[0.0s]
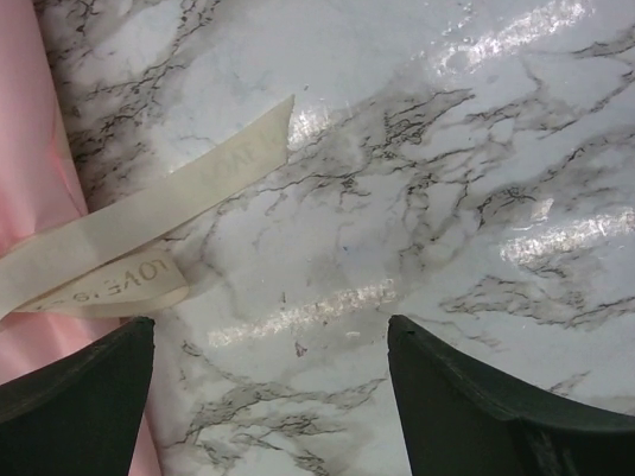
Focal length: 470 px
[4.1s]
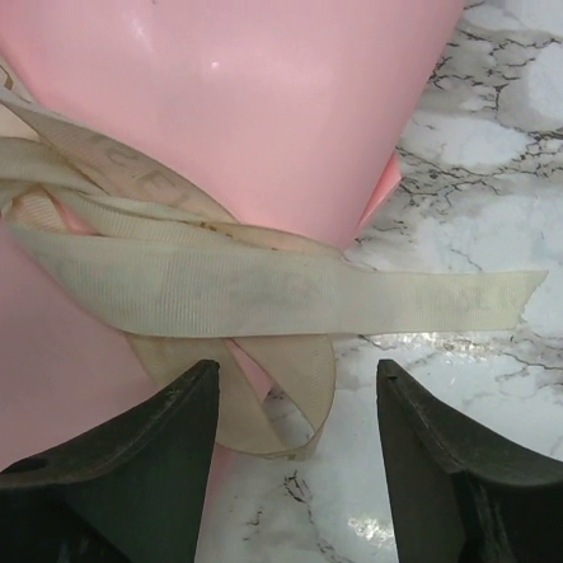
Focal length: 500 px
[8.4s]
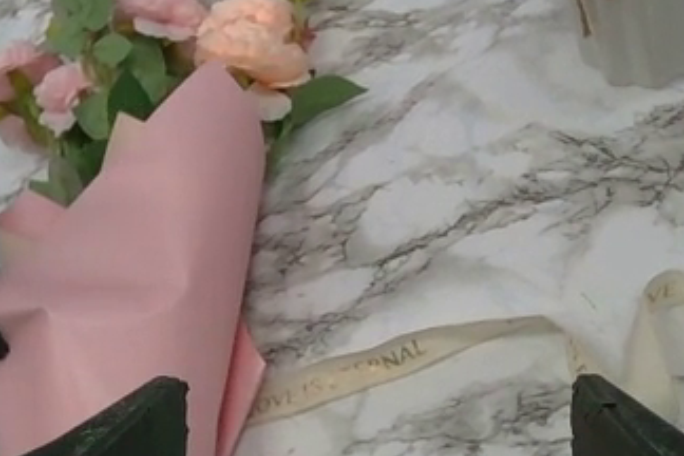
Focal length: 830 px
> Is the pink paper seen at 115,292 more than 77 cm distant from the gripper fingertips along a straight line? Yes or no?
no
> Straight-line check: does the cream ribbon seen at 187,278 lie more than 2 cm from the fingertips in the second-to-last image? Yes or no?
yes
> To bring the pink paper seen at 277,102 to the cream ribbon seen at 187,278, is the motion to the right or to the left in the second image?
left
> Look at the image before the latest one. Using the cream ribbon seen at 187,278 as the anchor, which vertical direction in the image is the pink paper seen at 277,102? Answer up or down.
up
